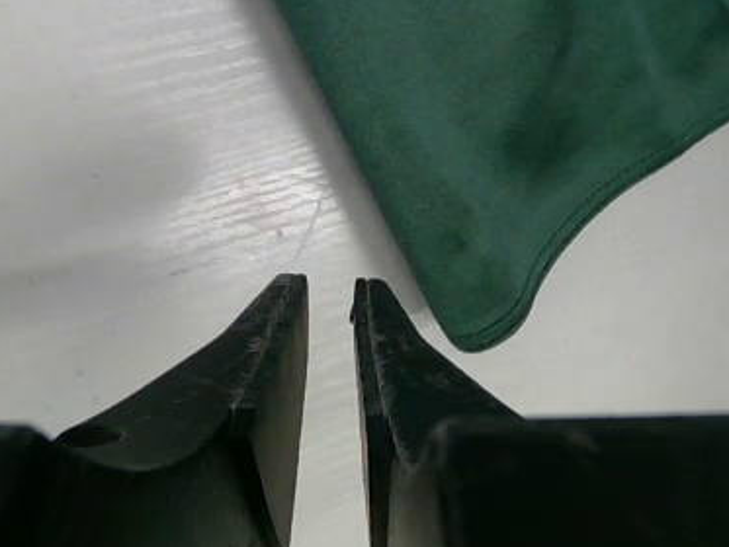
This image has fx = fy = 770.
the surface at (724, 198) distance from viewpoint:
28.7 cm.
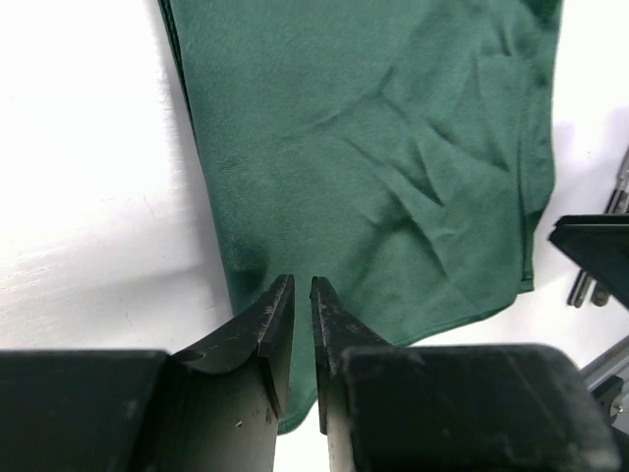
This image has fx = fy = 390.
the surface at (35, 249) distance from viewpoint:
13.6 cm.
